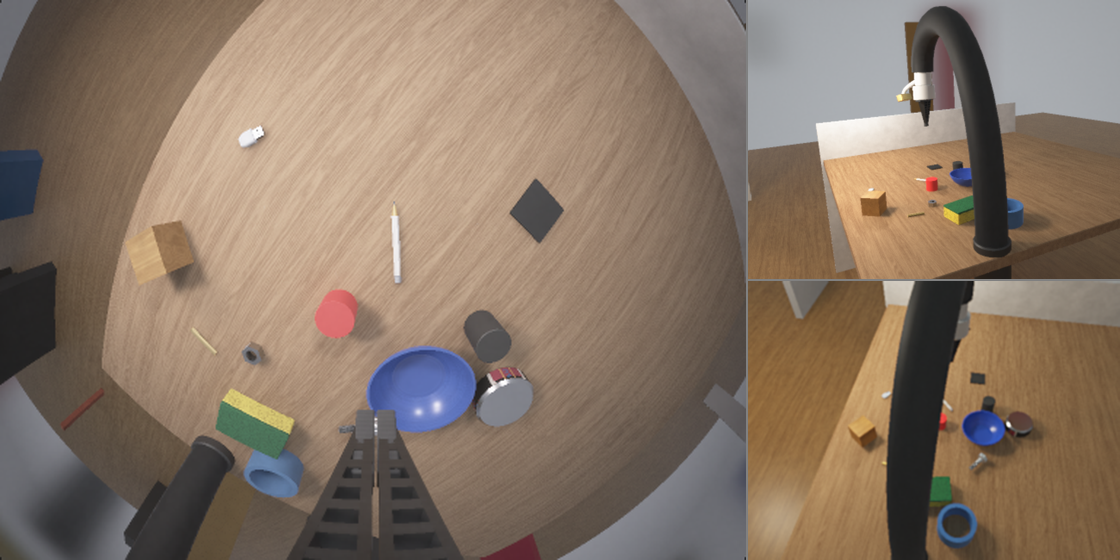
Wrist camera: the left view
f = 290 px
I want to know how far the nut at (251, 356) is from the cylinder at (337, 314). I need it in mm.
~155 mm
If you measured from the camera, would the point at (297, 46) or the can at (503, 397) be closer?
the point at (297, 46)
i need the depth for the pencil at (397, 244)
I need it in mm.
~304 mm
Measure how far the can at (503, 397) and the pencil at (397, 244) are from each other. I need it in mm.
~236 mm
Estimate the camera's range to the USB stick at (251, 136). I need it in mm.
~273 mm
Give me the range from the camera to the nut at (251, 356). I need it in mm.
~354 mm
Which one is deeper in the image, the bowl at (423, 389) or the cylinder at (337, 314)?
the bowl
